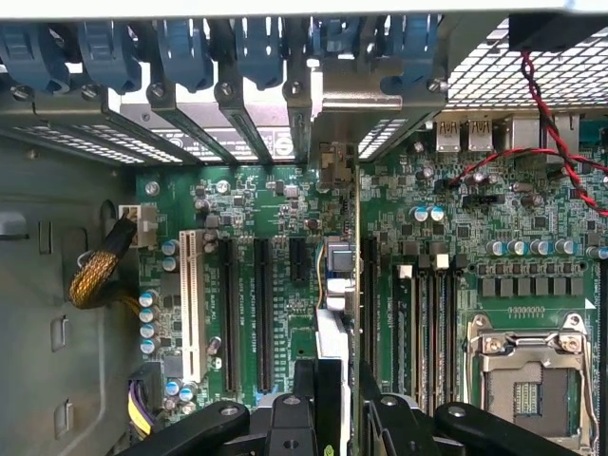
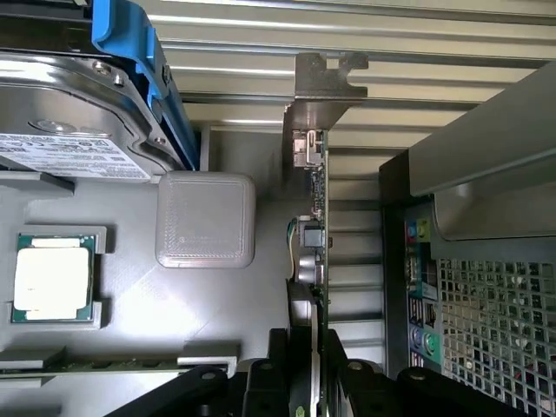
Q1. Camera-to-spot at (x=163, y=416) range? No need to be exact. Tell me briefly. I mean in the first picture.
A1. Around 22 cm.

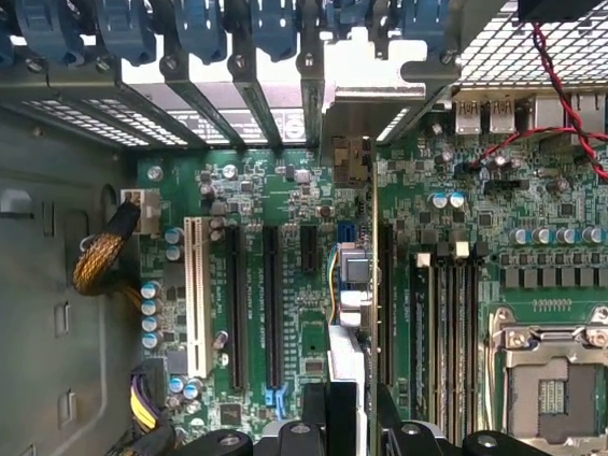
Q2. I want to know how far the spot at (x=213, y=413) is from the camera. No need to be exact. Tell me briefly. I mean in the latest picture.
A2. That's 24 cm.

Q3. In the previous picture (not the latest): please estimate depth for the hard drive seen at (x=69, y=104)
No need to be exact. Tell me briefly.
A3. That's 11 cm.

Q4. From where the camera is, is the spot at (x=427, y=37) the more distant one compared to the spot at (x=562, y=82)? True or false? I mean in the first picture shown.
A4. false

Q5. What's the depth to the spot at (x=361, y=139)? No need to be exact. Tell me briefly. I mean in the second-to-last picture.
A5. I'd estimate 26 cm.

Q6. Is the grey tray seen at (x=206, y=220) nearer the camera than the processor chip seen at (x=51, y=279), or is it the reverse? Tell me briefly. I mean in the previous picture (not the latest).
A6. Should be the grey tray.

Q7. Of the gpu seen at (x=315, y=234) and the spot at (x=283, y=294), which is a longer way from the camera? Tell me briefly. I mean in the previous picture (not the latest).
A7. My answer is the spot at (x=283, y=294).

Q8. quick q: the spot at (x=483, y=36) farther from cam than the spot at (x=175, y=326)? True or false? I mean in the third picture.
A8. false

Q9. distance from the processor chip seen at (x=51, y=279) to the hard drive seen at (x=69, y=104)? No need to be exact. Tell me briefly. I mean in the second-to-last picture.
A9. That's roughly 14 cm.

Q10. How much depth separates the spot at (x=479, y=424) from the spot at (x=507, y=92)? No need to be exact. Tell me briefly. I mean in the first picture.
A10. The spot at (x=507, y=92) is farther by 7 cm.

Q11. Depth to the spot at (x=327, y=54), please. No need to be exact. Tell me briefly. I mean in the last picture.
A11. 13 cm or so.

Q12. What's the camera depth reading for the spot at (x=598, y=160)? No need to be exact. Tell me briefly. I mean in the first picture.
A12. About 22 cm from the camera.

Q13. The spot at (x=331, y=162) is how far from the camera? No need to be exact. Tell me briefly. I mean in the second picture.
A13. About 26 cm from the camera.

